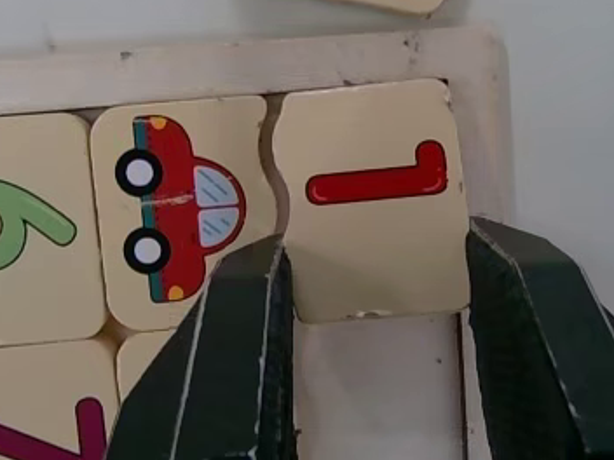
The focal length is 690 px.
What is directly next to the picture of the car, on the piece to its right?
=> A red number 1
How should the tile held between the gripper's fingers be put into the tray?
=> Line its edges up with the empty slot and lower it gently, without forcing it.
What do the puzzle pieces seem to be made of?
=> Painted wood, it seems
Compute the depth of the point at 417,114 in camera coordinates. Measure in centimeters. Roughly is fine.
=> 10cm
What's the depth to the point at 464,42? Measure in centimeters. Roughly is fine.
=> 10cm
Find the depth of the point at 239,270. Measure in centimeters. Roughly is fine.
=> 9cm
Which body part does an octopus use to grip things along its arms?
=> Its suckers
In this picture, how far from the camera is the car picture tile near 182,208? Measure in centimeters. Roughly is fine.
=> 10cm
